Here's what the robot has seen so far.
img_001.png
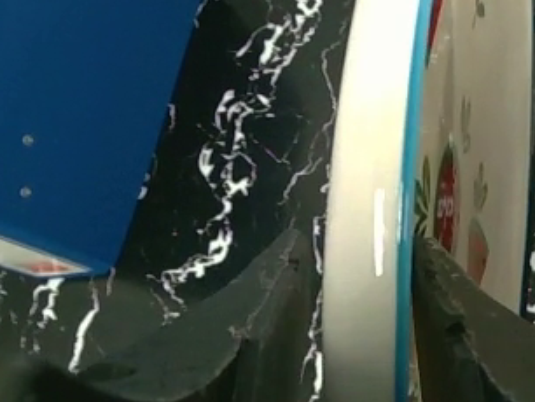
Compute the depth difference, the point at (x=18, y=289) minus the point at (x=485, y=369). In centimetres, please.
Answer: 53 centimeters behind.
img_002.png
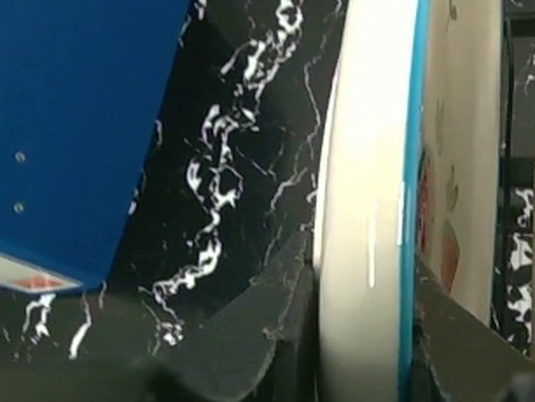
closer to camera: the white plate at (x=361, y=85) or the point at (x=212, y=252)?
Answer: The white plate at (x=361, y=85) is in front.
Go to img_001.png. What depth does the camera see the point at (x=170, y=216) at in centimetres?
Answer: 57 centimeters, roughly.
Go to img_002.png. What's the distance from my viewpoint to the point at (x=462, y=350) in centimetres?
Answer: Estimated at 8 centimeters.
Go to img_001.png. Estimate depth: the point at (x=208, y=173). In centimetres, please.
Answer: 57 centimeters, roughly.
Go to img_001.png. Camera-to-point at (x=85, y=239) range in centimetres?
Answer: I'd say 53 centimeters.
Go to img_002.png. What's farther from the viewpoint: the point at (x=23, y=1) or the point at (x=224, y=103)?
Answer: The point at (x=224, y=103) is the farther one.
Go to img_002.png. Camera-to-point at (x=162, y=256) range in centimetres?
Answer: Roughly 57 centimeters from the viewpoint.
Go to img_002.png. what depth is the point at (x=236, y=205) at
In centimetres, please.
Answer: Depth: 56 centimeters.
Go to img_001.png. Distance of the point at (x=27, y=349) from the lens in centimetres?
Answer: Around 58 centimeters.
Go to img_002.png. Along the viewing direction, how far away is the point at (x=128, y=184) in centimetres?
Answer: 59 centimeters or so.
